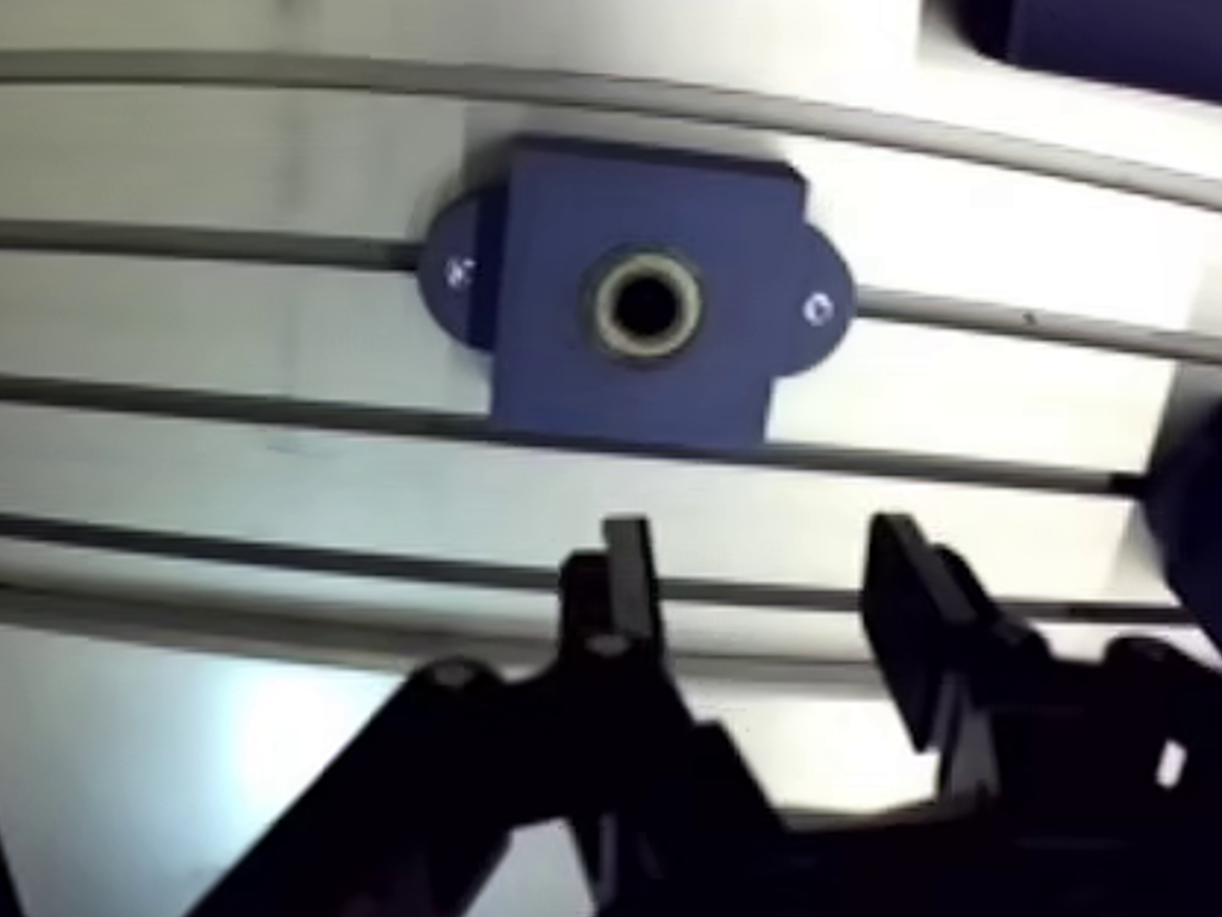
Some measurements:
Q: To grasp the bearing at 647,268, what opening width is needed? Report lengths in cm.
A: 2.8 centimeters
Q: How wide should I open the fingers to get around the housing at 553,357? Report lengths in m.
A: 0.079 meters
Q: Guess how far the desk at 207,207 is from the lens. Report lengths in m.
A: 0.296 meters
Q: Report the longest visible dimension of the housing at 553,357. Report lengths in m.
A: 0.118 meters
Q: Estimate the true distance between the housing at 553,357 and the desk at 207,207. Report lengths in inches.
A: 4.1 inches
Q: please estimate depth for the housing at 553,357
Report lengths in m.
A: 0.291 meters
